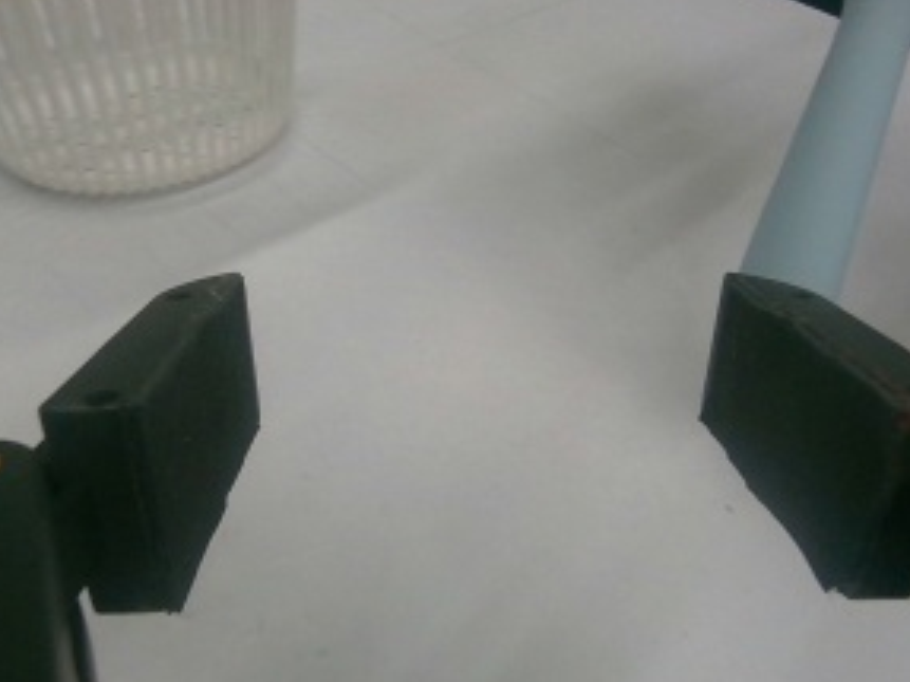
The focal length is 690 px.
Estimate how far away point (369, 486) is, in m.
0.194
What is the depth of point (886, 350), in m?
0.086
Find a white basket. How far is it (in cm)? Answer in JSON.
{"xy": [118, 84], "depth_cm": 22.4}
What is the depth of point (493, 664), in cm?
16.7
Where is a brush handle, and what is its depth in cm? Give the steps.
Pixel: (810, 226)
Endpoints: (806, 114), (884, 141)
Size in the image = √((884 − 806)² + (141 − 114)²) = 83 px
True size ≈ 2.3 cm
Depth = focal length × true size / size in the image = 690 × 2.3 / 83 = 19.1 cm
